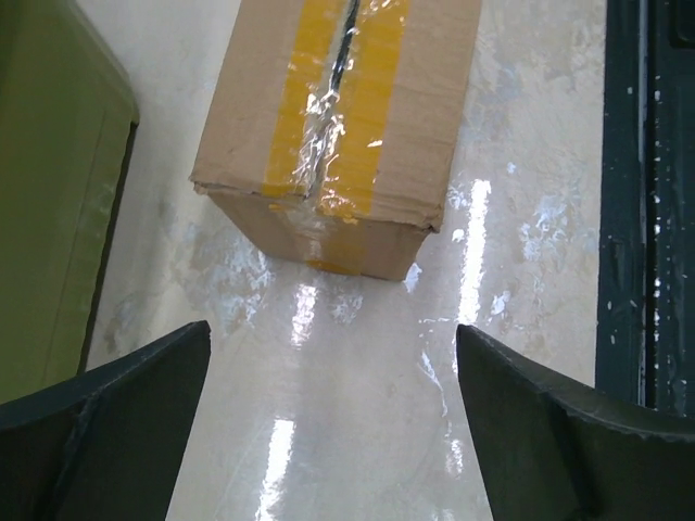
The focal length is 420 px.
- How far do the arm's fingertips sit from the box at (331, 132) (cm)?
- ~9.0 centimeters
